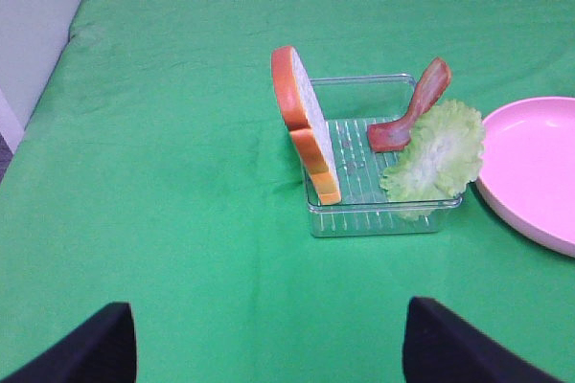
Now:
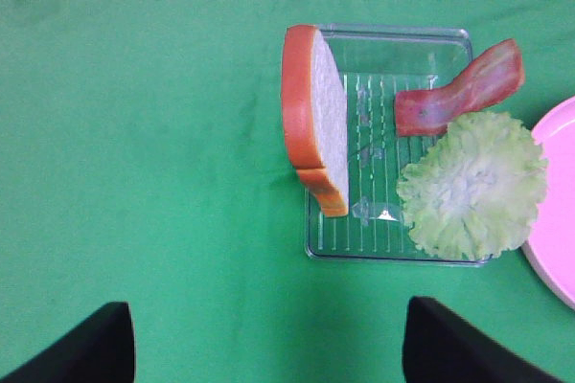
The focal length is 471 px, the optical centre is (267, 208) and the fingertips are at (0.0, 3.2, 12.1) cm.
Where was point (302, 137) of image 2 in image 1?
[292, 109]
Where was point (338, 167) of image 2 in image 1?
[324, 140]
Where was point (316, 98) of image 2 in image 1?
[298, 83]
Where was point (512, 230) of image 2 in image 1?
[470, 168]
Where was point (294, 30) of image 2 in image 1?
[278, 49]
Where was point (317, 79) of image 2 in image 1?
[298, 75]
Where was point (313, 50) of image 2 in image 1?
[293, 58]
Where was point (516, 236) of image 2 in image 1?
[473, 171]
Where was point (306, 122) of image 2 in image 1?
[293, 99]
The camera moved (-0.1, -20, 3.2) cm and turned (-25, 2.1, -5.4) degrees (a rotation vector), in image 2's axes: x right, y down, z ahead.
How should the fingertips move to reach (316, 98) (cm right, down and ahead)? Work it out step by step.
In image 1: (298, 83)
Lens distortion: small
With the camera's turn undone = (298, 83) rotated by (25, -2.1, 5.4) degrees = (312, -180)
Parallax in y = -180 - 98 = -278 px
Pixels from centre = -180 - 208 = -388 px
Depth = (focal length · move down - pixels from centre · move ahead) / parallax = (471 · (-20) - (-388) · 3.2) / (-278) = (-9420 - (-1241.6)) / (-278) = -8178.4 / (-278) = 29.4 cm
Right of the camera = (x - centre x) · depth / focal length = (316 - 267) · 29.4 / 471 = 3.1 cm
Down from the camera = (y - centre y) · depth / focal length = (98 - 208) · 29.4 / 471 = -6.9 cm
From the fingertips = (right, down, depth) - fingertips = (3.1, -6.9, 29.4) - (0.0, 3.2, 12.1) = (3.1, -10.1, 17.3) cm
Is that point where the fingertips would close? no
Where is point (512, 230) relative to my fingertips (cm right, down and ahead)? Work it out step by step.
In image 1: (470, 168)
Lens distortion: small
With the camera's turn undone = (470, 168) rotated by (25, -2.1, 5.4) degrees = (489, -37)
Parallax in y = -37 - 230 = -267 px
Pixels from centre = -37 - 208 = -245 px
Depth = (focal length · move down - pixels from centre · move ahead) / parallax = (471 · (-20) - (-245) · 3.2) / (-267) = (-9420 - (-784)) / (-267) = -8636 / (-267) = 32.3 cm
Right of the camera ≈ 16.5 cm
Down from the camera ≈ 1.5 cm
From the fingertips = (right, down, depth) - fingertips = (16.5, 1.5, 32.3) - (0.0, 3.2, 12.1) = (16.5, -1.7, 20.2) cm
Is that point where the fingertips would close? no
